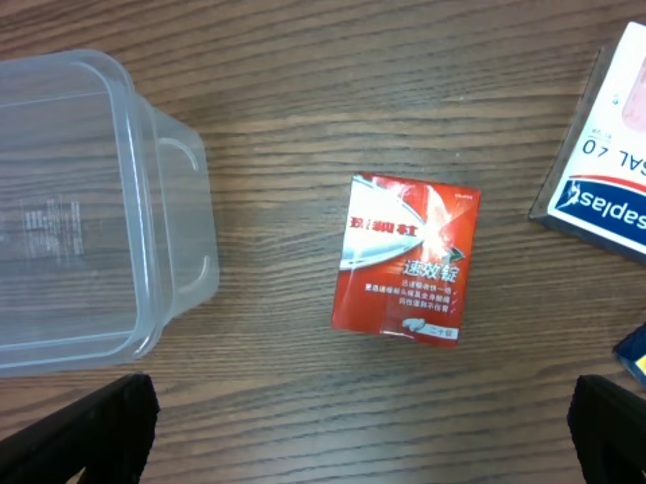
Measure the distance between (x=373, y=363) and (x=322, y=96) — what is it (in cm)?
17.0

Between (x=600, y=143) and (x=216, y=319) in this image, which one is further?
(x=216, y=319)

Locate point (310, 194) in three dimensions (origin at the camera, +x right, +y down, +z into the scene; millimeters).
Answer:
(-7, -30, 275)

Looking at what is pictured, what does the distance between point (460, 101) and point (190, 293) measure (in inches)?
7.60

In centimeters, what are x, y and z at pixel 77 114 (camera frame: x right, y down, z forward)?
(-16.1, -8.4, 29.9)

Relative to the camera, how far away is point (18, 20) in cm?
30.5

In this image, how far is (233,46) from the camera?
280mm

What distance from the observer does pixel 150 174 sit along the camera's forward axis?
193 millimetres

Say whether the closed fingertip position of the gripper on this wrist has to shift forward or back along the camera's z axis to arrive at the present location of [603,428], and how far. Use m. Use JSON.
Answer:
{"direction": "back", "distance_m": 0.017}

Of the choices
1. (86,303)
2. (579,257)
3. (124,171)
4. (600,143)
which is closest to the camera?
(124,171)

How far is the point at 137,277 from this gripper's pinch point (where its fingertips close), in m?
0.12

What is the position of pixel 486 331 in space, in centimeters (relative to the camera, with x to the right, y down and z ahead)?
(10.0, 5.5, 25.9)

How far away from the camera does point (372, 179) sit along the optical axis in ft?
0.77

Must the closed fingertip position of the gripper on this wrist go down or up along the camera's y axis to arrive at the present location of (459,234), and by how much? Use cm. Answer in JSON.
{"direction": "up", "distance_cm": 3.8}

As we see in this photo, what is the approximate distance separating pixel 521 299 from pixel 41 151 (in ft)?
1.07

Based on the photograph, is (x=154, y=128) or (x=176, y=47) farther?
(x=176, y=47)

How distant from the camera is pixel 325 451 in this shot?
11.02 inches

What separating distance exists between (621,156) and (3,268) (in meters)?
0.39

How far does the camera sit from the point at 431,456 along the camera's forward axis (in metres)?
0.27

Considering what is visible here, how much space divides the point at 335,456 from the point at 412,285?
129mm

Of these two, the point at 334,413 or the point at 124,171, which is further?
the point at 334,413

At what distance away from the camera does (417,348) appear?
267mm

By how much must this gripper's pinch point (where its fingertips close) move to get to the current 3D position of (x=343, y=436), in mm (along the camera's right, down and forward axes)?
(6, 89, 183)

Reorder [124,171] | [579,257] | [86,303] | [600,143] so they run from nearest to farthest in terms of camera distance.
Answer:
[124,171] < [600,143] < [579,257] < [86,303]

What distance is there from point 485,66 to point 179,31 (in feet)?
0.64

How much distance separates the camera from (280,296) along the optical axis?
11.07 inches

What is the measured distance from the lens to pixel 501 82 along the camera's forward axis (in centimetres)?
25.3
